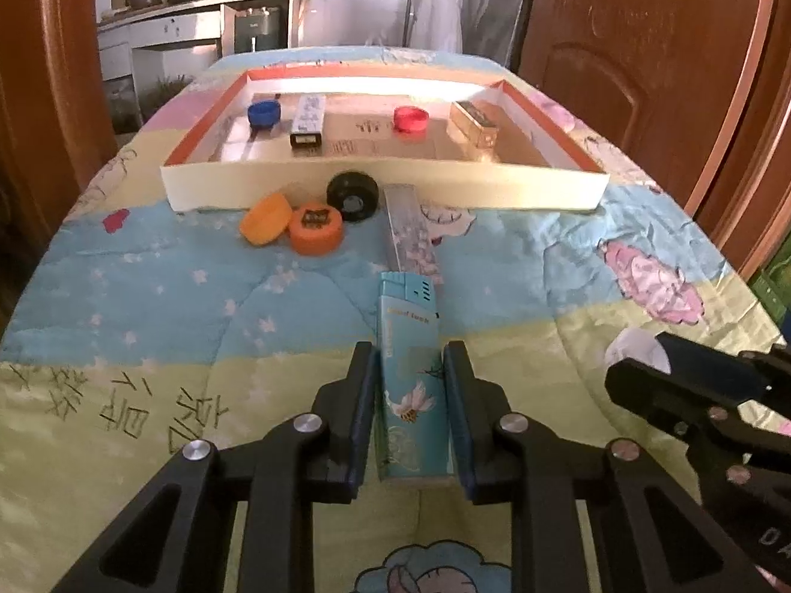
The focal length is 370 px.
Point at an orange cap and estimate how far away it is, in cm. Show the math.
Pixel: (314, 226)
Edge pixels: (289, 228), (342, 228)
Size in pixels = 342 − 289 = 53 px
Real size ≈ 2.8 cm
Depth = focal length × real size ÷ size in pixels = 370 × 2.8 ÷ 53 = 19.5 cm
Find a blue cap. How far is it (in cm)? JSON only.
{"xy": [264, 113], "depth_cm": 27.5}
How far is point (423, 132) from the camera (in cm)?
30.5
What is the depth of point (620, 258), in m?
0.216
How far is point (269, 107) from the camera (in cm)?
28.2
